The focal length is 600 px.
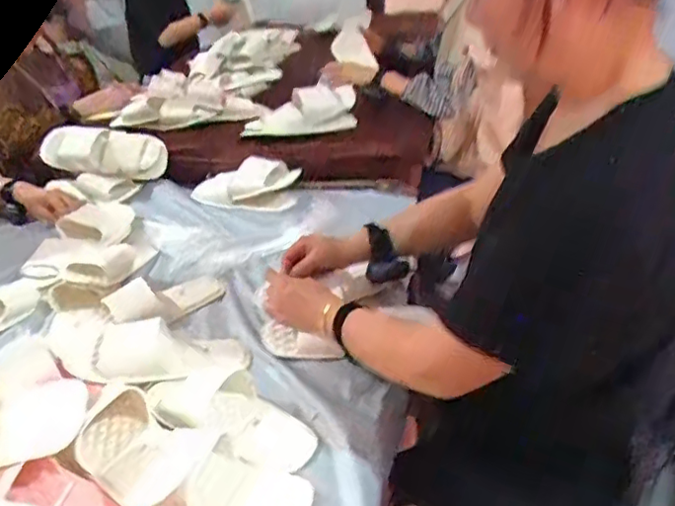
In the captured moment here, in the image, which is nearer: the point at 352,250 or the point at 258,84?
the point at 352,250

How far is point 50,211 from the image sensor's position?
1.206 meters

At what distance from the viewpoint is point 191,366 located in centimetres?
81.8

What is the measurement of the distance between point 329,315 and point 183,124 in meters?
0.799

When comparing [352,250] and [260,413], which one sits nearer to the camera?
[260,413]

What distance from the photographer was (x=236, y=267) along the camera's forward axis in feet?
3.417

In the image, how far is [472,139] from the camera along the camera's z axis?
4.582 feet

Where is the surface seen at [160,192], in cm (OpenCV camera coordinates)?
(-37.4, -12.8, 126.7)

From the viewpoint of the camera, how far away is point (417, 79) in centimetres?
136.3

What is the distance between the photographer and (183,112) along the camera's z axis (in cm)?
139.0

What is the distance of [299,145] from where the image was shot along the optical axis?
1.325 meters

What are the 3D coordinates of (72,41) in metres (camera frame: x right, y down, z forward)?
(-1.062, -0.848, 2.405)

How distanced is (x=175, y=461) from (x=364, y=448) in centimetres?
22.2

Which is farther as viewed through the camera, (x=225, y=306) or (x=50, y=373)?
(x=225, y=306)

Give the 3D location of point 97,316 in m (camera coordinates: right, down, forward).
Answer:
(-0.370, 0.098, 0.924)

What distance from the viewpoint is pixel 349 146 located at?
4.185ft

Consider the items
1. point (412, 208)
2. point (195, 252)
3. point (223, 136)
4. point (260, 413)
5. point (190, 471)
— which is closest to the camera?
point (190, 471)

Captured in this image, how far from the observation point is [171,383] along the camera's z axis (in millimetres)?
784

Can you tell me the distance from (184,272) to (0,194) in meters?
0.487

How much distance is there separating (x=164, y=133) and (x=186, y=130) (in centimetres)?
5.0

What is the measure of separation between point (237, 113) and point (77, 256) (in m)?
0.566

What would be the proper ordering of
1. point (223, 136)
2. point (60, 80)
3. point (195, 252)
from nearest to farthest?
point (195, 252), point (223, 136), point (60, 80)

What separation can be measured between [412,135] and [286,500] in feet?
3.117
